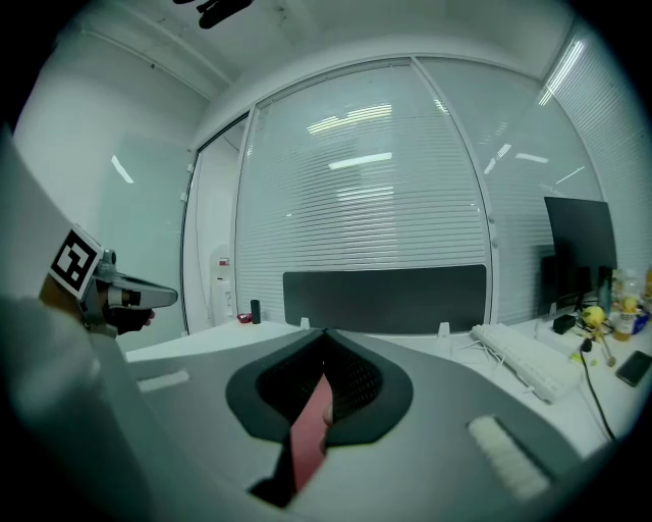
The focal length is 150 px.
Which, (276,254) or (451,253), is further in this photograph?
(276,254)

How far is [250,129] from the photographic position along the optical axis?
88.5 cm

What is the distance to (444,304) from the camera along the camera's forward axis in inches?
17.17

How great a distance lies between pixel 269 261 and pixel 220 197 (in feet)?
6.067

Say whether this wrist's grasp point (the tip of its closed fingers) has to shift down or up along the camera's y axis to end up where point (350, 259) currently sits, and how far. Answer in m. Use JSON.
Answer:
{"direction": "up", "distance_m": 0.034}

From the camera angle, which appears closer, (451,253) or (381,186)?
(451,253)

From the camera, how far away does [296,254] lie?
683 millimetres

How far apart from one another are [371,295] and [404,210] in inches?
13.28

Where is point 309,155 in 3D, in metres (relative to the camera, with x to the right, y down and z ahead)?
(-0.083, -0.493, 0.691)

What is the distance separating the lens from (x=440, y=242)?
48.1 cm

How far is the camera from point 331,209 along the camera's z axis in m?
0.635

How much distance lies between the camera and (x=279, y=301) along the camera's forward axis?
70.7cm

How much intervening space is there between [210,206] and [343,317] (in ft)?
7.142

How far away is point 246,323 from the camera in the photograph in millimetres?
672

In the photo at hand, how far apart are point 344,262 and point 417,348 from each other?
39.3cm

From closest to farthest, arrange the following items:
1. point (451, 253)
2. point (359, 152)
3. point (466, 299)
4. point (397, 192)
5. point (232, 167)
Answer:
point (466, 299) < point (451, 253) < point (397, 192) < point (359, 152) < point (232, 167)

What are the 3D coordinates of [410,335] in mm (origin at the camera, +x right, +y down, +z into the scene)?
(299, 289, 473)

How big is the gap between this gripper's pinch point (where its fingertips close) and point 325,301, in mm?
499

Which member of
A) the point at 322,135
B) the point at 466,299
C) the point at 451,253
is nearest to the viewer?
the point at 466,299

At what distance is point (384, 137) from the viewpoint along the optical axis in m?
0.563

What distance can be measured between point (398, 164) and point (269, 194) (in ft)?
2.088

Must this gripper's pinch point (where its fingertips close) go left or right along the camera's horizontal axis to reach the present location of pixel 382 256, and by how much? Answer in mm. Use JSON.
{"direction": "right", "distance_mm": 217}

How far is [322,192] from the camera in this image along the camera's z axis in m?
0.654

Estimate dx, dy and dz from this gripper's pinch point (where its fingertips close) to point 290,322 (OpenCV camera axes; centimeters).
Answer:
(-14.8, 24.8, 53.7)

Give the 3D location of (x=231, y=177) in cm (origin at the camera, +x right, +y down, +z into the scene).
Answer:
(-143.0, -116.5, 199.8)

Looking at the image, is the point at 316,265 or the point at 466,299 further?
the point at 316,265

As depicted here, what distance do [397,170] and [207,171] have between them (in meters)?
2.331
